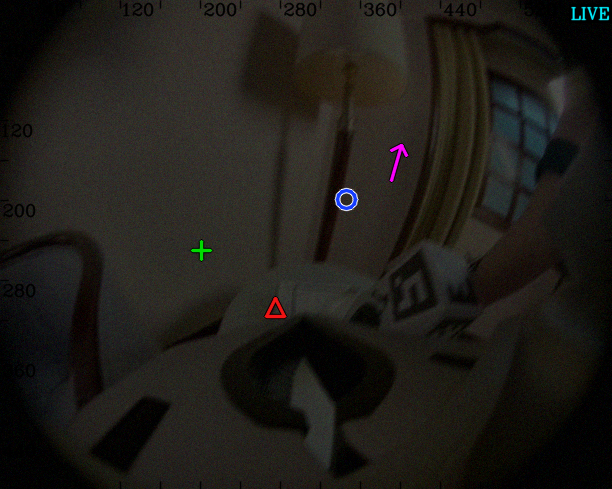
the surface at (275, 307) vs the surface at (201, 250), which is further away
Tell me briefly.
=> The surface at (201, 250).
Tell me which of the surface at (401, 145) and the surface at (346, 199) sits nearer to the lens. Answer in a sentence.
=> The surface at (401, 145) is closer to the camera.
